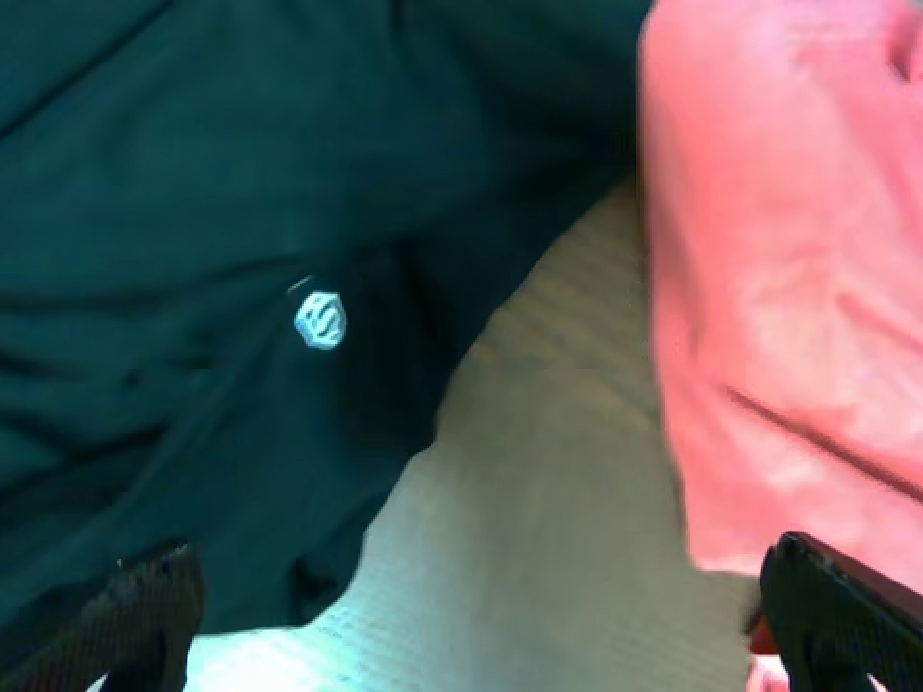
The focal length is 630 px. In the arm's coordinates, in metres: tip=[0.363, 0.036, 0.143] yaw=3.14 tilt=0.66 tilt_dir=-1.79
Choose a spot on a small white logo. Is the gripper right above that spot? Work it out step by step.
Small white logo: at (320, 320)
Going straight down, the gripper lands at: (418, 502)
Gap right in the image ≈ -0.038 m
Gap up in the image ≈ 0.064 m
Image right, in the arm's axes = (cos(yaw), sin(yaw)) = (cos(3.14), sin(3.14)) = (-1.000, 0.002)
Image up, in the arm's axes = (-sin(yaw), cos(yaw)) = (-0.002, -1.000)
Move = gap right × image right + gap up × image up = -0.038 × (-1.000, 0.002) + 0.064 × (-0.002, -1.000) = (0.038, -0.064) m
New position = tip + move = (0.363, 0.036) + (0.038, -0.064) = (0.401, -0.028) m
Length of the move = √(0.038² + (-0.064)²) = 0.074 m
Lined up (within 0.02 m)? 0.074 ≥ 0.02, so no
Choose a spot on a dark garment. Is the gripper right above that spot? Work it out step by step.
Dark garment: at (162, 164)
Going straight down, the gripper lands at: (418, 502)
Gap right in the image ≈ -0.104 m
Gap up in the image ≈ 0.130 m
Image right, in the arm's axes = (cos(yaw), sin(yaw)) = (cos(3.14), sin(3.14)) = (-1.000, 0.002)
Image up, in the arm's axes = (-sin(yaw), cos(yaw)) = (-0.002, -1.000)
Move = gap right × image right + gap up × image up = -0.104 × (-1.000, 0.002) + 0.130 × (-0.002, -1.000) = (0.104, -0.130) m
New position = tip + move = (0.363, 0.036) + (0.104, -0.130) = (0.467, -0.094) m
Length of the move = √(0.104² + (-0.130)²) = 0.166 m
Lined up (within 0.02 m)? 0.166 ≥ 0.02, so no
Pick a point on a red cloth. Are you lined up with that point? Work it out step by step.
Red cloth: at (872, 179)
Going straight down, the gripper lands at: (418, 502)
Gap right in the image ≈ 0.199 m
Gap up in the image ≈ 0.142 m
Image right, in the arm's axes = (cos(yaw), sin(yaw)) = (cos(3.14), sin(3.14)) = (-1.000, 0.002)
Image up, in the arm's axes = (-sin(yaw), cos(yaw)) = (-0.002, -1.000)
Move = gap right × image right + gap up × image up = 0.199 × (-1.000, 0.002) + 0.142 × (-0.002, -1.000) = (-0.199, -0.142) m
New position = tip + move = (0.363, 0.036) + (-0.199, -0.142) = (0.164, -0.106) m
Length of the move = √((-0.199)² + (-0.142)²) = 0.244 m
Lined up (within 0.02 m)? 0.244 ≥ 0.02, so no
